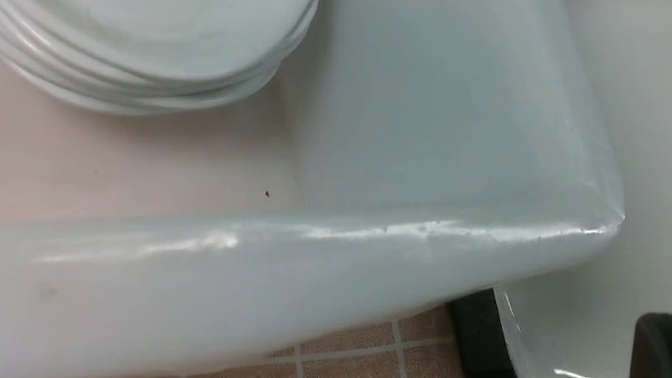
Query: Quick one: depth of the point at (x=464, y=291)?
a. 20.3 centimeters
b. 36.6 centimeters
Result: a
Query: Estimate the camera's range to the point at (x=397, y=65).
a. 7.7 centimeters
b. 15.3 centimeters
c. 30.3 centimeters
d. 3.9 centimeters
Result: c
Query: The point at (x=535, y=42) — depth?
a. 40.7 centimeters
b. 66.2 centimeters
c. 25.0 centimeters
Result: c
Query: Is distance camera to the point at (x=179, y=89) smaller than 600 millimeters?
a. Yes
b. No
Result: a
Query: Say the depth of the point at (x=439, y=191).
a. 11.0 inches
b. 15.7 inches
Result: a
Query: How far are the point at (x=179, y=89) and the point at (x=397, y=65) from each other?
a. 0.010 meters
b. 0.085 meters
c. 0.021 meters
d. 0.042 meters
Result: b
